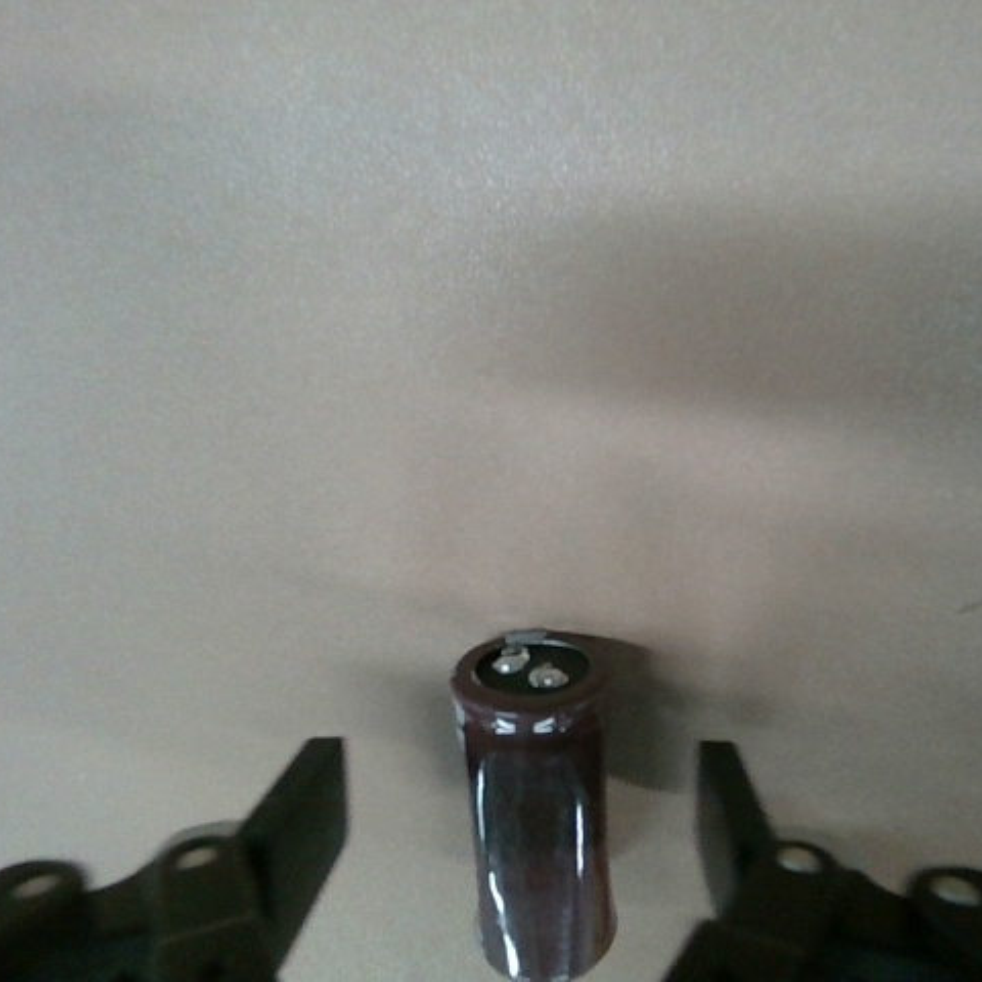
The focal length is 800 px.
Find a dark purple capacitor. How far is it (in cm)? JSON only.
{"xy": [528, 690], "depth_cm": 14.1}
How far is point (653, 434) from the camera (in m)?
0.144
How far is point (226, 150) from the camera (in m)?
0.145
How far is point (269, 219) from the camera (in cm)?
14.7
